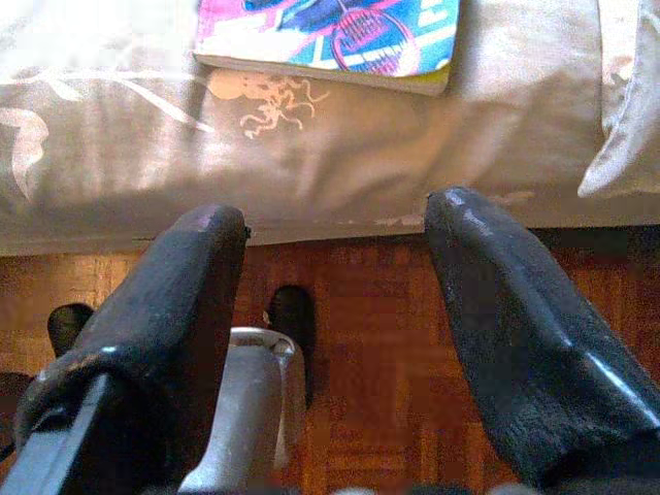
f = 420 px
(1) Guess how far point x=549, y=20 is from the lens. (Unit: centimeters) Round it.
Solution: It's about 25 centimeters away.
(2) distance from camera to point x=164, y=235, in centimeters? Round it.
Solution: Approximately 8 centimeters.
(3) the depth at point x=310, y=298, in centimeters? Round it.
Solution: 71 centimeters.
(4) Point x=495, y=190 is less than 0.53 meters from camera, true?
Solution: Yep.
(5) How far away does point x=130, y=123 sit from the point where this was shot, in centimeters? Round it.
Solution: About 27 centimeters.
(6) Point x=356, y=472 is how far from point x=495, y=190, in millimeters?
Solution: Close to 589 millimeters.
